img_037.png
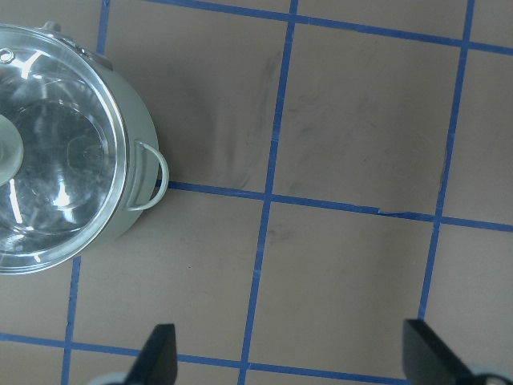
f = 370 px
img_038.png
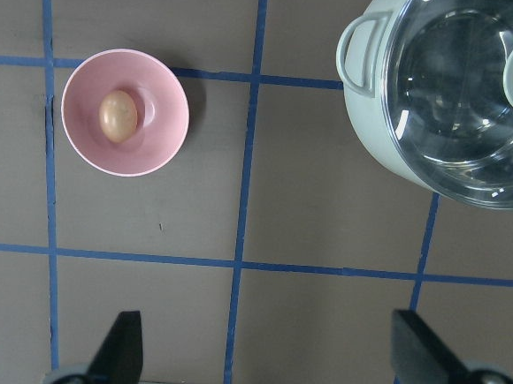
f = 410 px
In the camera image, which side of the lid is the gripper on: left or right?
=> left
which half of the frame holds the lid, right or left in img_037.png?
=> left
